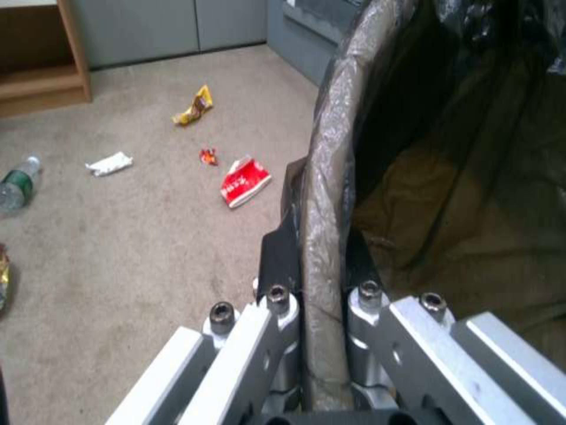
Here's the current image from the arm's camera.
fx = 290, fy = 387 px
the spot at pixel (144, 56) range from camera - 1.350 meters
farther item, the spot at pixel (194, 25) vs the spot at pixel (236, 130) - the spot at pixel (194, 25)
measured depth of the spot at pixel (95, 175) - 0.765 meters
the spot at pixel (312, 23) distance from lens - 1.178 meters
